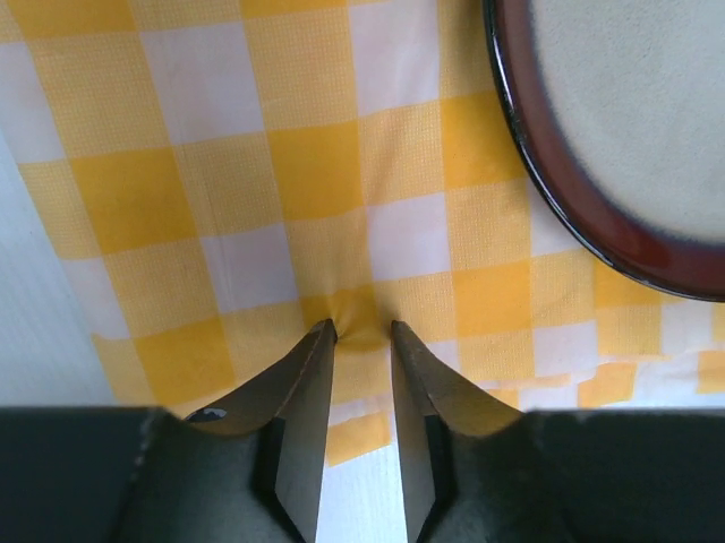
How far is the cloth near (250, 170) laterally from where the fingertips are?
Left 0.026 m.
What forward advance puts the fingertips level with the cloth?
0.021 m.
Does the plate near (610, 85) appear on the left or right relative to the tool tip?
Right.
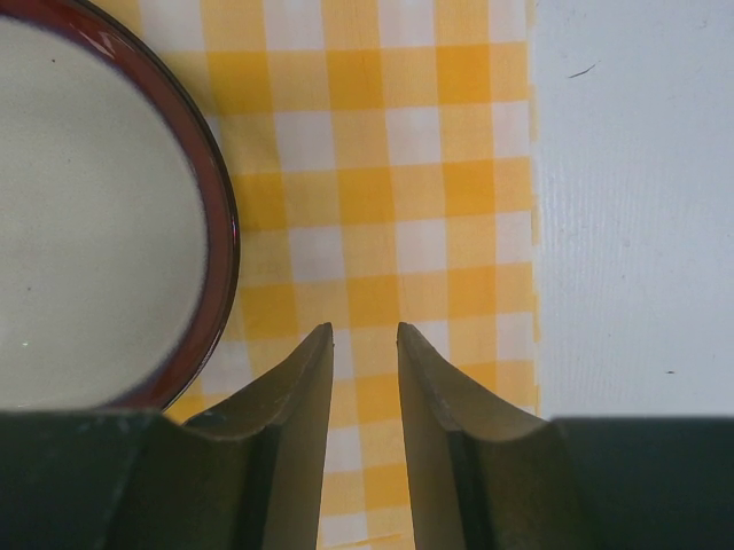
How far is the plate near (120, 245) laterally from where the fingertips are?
Left 0.108 m.
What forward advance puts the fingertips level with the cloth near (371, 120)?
0.104 m.
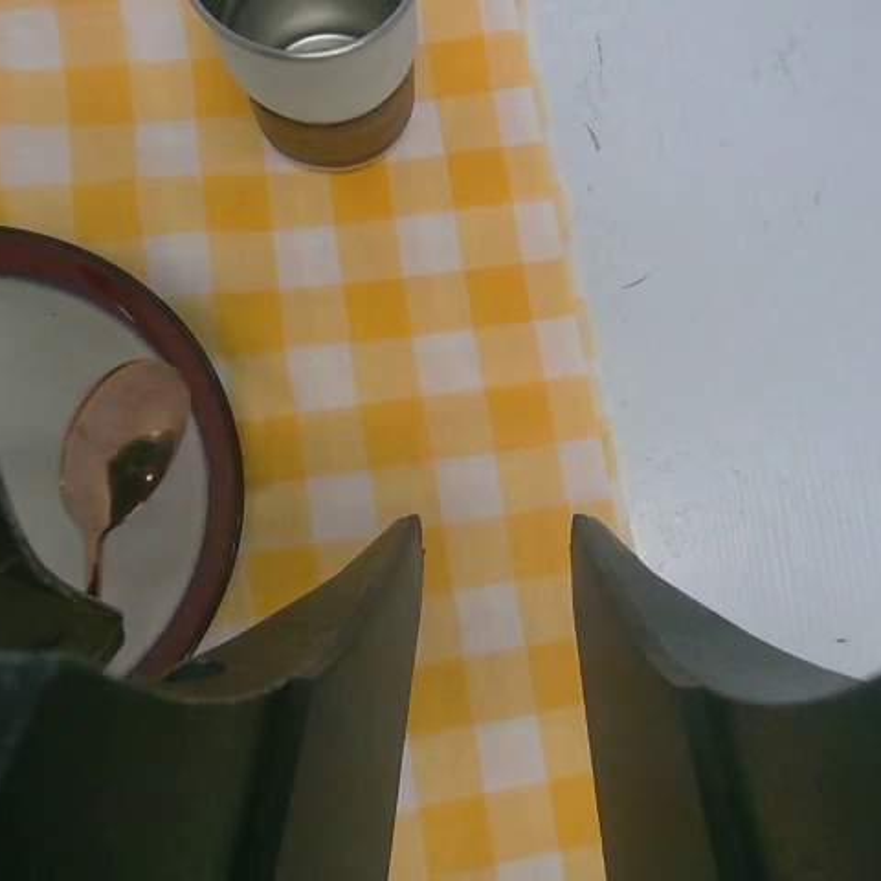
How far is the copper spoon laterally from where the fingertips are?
Left 0.118 m.
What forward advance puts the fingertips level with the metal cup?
0.157 m.
